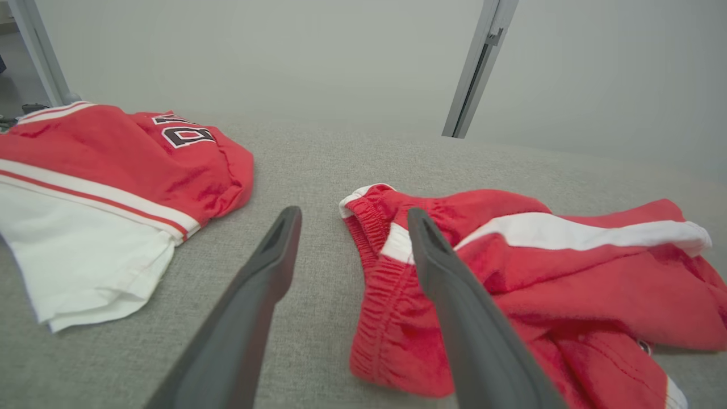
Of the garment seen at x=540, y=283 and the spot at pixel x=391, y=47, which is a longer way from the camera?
the spot at pixel x=391, y=47
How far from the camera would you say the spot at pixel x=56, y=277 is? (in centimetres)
around 15.8 cm
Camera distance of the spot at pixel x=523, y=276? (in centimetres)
around 15.6 cm
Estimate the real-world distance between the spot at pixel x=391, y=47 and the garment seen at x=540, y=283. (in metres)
around 0.594 m
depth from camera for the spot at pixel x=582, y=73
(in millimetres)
around 634 mm
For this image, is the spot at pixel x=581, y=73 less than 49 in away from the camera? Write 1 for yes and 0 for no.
1
